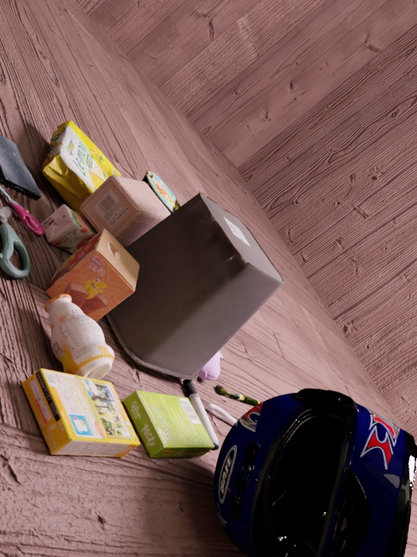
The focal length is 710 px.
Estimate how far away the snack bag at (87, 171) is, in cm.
126.6
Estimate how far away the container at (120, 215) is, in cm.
110.8
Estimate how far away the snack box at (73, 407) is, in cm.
77.9
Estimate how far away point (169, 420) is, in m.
0.95
